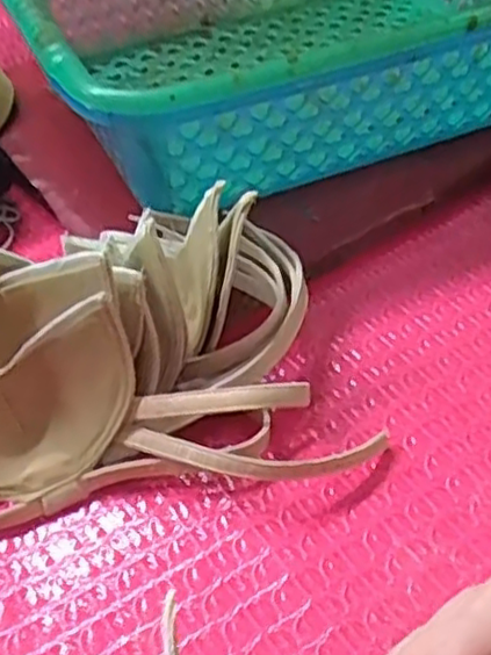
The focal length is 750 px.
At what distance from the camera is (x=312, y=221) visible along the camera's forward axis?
0.49 m

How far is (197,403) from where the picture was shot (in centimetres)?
34.6

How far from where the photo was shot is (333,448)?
1.262 feet

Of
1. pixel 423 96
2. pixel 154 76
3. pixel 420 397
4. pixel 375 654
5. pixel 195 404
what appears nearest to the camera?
pixel 375 654

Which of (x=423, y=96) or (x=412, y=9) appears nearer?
(x=423, y=96)

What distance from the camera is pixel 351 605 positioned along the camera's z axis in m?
0.32

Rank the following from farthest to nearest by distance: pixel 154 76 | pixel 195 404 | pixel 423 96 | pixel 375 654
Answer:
pixel 154 76 → pixel 423 96 → pixel 195 404 → pixel 375 654

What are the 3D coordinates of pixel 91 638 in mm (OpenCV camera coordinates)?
(-68, 136, 317)

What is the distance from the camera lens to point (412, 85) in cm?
47.5

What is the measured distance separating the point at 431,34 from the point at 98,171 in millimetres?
218

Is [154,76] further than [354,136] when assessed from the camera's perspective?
Yes

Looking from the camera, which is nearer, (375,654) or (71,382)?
(375,654)

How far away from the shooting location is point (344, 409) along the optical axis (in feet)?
1.32

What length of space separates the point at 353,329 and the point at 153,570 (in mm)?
188

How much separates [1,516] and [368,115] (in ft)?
1.03

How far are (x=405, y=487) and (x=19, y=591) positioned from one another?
0.624ft

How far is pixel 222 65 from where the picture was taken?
1.984 feet

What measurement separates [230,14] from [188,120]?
0.851ft

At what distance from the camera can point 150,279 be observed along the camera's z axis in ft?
1.18

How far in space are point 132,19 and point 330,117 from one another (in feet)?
0.75

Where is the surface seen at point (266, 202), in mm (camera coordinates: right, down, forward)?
(14, -74, 481)

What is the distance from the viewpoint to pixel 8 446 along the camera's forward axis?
36.5 cm

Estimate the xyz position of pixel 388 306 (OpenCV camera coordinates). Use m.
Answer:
(0.087, -0.012, 0.462)
